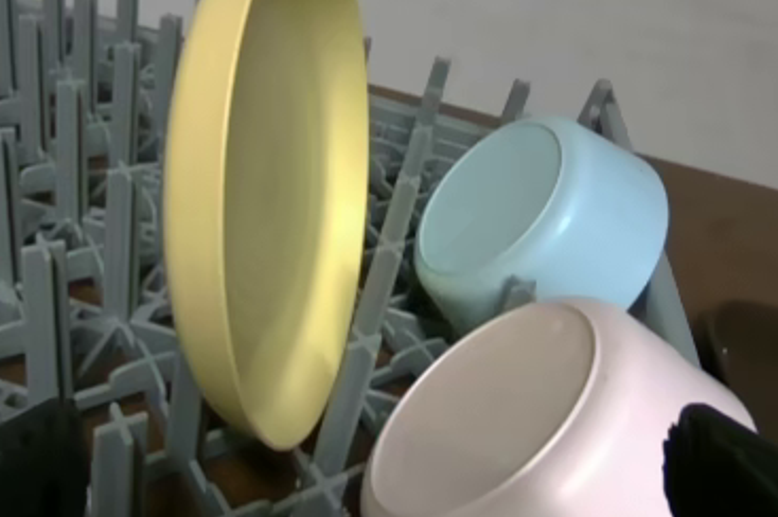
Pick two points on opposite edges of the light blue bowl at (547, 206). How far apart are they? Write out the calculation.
Real size: about 11.0 cm
Opposite edges: (417, 238), (665, 199)
Size in the image = sqrt((665 - 417)^2 + (238 - 199)^2) = 251 px
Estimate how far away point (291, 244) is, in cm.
28.8
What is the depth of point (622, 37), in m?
0.576
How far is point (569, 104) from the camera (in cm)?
61.0
